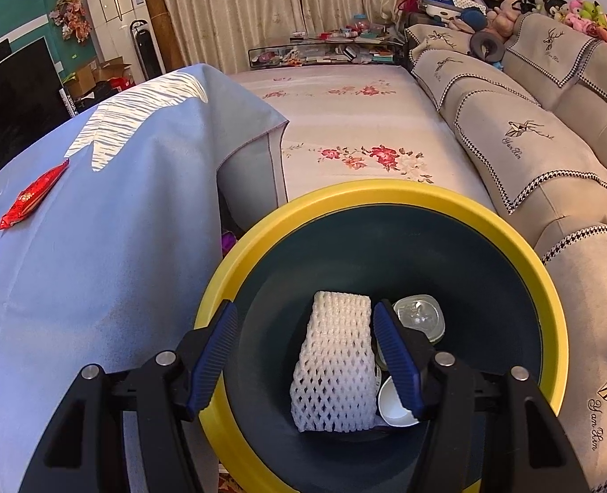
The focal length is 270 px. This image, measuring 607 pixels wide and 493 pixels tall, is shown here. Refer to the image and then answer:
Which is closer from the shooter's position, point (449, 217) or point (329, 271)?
point (449, 217)

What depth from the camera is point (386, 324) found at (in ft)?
0.329

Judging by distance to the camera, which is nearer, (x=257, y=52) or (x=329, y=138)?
(x=329, y=138)

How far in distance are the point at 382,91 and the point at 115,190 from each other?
165.0cm

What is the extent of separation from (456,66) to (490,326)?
4.539ft

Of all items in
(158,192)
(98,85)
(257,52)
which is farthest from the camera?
(257,52)

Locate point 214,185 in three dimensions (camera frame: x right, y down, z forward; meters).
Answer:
(-0.078, -0.053, 0.226)

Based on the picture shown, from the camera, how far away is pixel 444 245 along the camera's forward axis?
0.659 ft

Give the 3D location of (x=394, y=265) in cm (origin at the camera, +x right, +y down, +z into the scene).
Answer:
(8.1, 1.7, 23.4)

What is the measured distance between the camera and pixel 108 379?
6.3cm

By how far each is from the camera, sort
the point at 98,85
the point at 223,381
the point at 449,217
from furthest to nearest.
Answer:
the point at 98,85 > the point at 449,217 > the point at 223,381

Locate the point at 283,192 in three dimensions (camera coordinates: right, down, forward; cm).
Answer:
(-3.6, -9.5, 47.4)

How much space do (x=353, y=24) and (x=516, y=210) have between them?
7.498ft

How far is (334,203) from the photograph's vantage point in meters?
0.197

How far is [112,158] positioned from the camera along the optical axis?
19.1cm

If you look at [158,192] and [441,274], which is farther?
[441,274]

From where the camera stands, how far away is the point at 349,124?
1.165m

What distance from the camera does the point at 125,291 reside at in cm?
11.6

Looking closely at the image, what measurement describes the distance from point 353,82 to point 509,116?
3.717 feet

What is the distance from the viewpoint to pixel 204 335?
0.294 feet

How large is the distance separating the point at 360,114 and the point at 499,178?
0.779 metres

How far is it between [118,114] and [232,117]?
15.4cm

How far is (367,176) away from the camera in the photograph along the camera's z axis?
0.924m
